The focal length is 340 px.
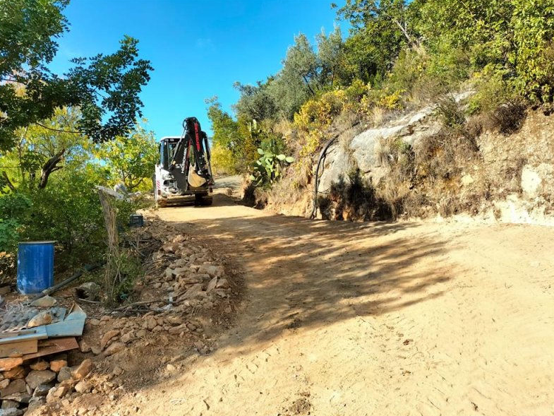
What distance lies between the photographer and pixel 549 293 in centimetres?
418

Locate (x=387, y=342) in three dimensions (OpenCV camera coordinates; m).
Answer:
(1.17, 1.43, 3.63)

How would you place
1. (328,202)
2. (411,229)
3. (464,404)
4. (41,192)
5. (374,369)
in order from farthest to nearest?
(328,202) → (411,229) → (41,192) → (374,369) → (464,404)

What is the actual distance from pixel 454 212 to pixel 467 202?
1.20 feet

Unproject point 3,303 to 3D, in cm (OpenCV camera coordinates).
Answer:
(-384, 134, 479)

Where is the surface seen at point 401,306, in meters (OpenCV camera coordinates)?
(1.62, 1.27, 4.42)

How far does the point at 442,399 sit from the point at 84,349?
355 centimetres

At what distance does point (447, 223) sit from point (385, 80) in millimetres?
9633

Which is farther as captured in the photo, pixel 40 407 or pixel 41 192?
pixel 41 192

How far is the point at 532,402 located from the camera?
8.48 feet

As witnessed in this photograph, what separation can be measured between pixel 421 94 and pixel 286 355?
10322 millimetres

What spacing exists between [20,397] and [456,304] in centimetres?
489

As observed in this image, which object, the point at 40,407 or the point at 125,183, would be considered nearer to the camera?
the point at 40,407

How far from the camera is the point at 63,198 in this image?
6212 mm

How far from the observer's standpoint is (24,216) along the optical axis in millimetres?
5496

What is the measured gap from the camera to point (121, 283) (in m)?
4.94

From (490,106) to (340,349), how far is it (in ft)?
23.9

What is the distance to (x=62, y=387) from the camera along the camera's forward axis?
3190mm

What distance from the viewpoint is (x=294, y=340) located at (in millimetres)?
3830

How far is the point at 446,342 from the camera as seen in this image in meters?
3.49

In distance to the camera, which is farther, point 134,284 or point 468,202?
point 468,202

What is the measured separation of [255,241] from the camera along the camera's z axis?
7.78m

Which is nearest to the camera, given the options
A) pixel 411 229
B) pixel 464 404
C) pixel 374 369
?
pixel 464 404
